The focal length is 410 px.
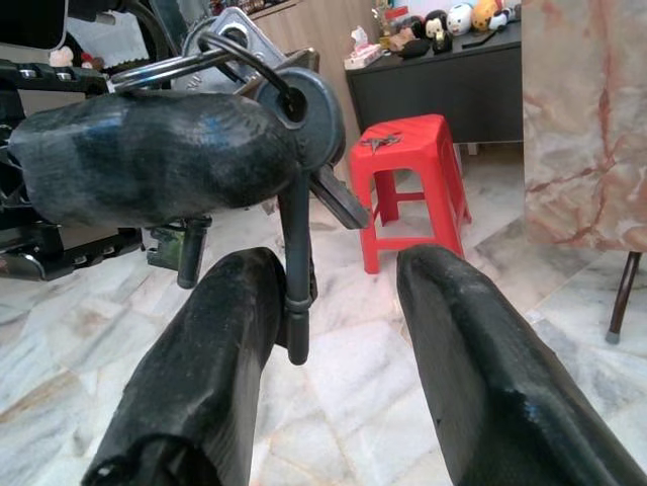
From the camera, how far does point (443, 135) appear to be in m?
1.256

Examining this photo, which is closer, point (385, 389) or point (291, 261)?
point (291, 261)

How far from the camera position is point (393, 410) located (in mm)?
988

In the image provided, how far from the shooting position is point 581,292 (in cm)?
112.0

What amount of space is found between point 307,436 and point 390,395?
23.0 cm

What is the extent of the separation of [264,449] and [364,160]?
0.847m

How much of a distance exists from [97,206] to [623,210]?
101.9 centimetres

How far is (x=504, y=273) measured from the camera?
126.5 centimetres

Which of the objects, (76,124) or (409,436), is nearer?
(76,124)

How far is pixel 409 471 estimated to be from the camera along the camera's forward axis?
0.860 meters

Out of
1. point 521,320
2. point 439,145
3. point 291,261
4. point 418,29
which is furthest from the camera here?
point 418,29

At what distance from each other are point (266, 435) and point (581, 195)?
36.95 inches

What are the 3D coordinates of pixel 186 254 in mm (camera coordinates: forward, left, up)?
(119, 40, -6)

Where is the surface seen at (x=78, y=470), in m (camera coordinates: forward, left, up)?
(1.133, 0.688, -0.661)

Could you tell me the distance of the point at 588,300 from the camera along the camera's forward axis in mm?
1092

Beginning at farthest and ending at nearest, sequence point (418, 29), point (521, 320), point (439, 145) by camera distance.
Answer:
point (418, 29) > point (439, 145) > point (521, 320)

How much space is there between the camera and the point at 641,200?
818mm

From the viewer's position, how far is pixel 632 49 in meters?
0.707

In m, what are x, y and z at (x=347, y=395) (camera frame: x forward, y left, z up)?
(1.062, -0.063, -0.421)

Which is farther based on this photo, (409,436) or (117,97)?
(409,436)

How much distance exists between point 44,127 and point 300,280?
0.061m

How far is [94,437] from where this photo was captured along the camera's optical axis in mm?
1211

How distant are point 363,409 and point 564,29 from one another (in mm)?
922
